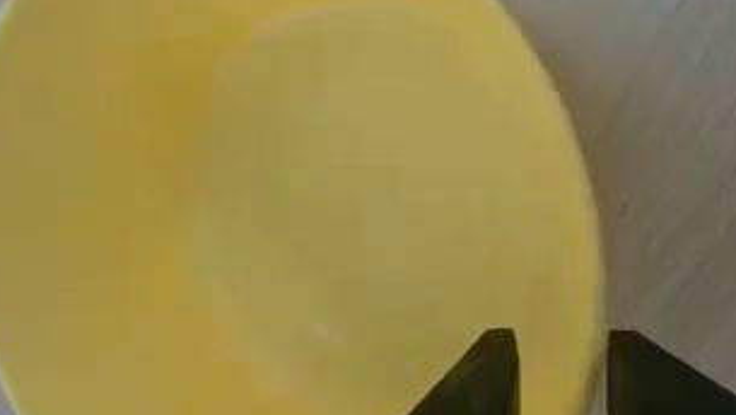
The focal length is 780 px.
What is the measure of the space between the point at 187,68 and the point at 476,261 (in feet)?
0.207

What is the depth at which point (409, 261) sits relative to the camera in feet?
0.478

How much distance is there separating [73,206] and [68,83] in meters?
0.024

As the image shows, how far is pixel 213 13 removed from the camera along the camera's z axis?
0.141m

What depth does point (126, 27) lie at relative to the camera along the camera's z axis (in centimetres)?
13.8

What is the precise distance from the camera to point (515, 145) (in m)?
0.135

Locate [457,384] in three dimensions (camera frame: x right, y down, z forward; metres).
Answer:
(0.010, 0.020, 0.085)

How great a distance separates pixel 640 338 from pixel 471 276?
0.149 feet

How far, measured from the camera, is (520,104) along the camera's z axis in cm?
13.5

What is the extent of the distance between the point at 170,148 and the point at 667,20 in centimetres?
9.5

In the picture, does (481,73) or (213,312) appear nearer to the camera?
(481,73)

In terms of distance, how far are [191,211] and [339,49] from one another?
0.146 ft

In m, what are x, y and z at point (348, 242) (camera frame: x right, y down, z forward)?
(-0.003, 0.007, 0.151)

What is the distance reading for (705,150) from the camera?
0.436ft

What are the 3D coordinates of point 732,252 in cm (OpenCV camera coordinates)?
(6.6, 0.8, 13.3)

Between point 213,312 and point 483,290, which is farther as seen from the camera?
point 213,312

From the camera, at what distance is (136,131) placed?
15.3cm

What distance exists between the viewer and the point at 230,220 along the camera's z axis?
158mm

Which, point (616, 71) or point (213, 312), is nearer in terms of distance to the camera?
point (616, 71)

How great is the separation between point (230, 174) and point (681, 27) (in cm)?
8.8

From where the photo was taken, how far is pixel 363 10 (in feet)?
0.462
